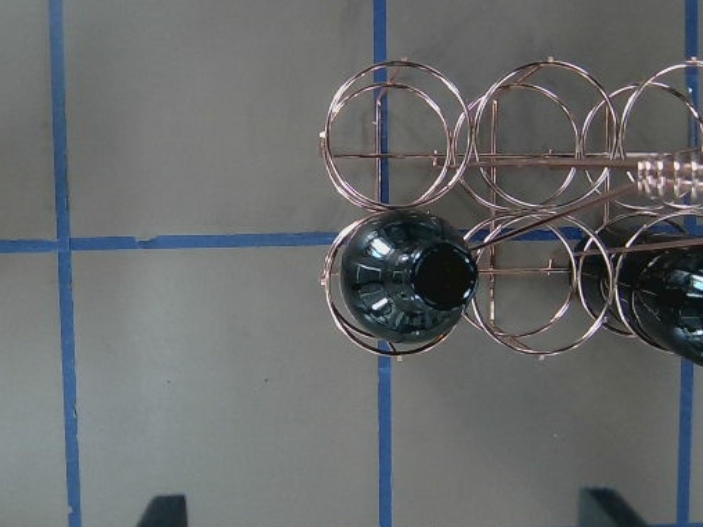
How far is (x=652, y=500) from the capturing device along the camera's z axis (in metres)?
0.513

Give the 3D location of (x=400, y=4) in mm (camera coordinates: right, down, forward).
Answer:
(37, -194, 480)

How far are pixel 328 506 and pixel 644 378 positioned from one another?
10.53 inches

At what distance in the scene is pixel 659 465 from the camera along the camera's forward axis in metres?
0.511

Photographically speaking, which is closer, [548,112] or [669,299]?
[669,299]

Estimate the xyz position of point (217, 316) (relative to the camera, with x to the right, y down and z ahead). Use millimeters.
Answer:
(-103, 41, 490)

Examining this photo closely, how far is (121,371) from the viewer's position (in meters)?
0.490

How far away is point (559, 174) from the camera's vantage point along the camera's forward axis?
1.616 ft

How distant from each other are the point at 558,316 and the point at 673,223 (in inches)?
4.38

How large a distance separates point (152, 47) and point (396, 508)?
40.1cm

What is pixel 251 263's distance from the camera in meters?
0.489

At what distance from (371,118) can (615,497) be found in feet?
1.258

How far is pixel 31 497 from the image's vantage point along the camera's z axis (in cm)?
49.4

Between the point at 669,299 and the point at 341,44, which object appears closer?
the point at 669,299

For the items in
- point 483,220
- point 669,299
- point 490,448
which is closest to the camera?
point 669,299

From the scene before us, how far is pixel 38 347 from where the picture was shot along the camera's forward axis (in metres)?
0.486

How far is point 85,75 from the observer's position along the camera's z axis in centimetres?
47.4

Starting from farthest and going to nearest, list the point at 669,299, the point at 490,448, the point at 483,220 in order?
the point at 490,448 > the point at 483,220 > the point at 669,299

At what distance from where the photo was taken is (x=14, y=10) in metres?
0.469

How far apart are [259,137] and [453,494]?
31.7cm

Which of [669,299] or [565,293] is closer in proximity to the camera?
[669,299]

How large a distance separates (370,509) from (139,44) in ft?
1.309

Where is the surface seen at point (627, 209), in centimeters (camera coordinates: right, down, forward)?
(21.1, -4.1, 49.3)
